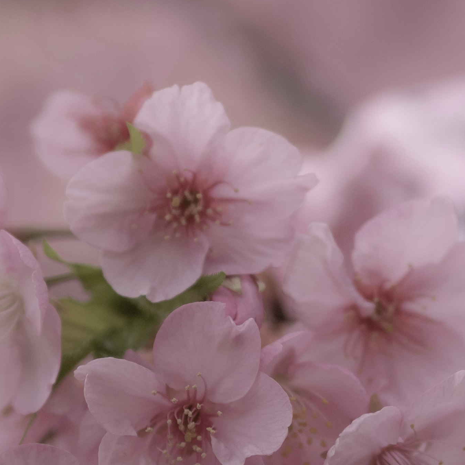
Side to side, the width of the pink blossom in focus at pixel (x=188, y=197) is about 1.2 inches.
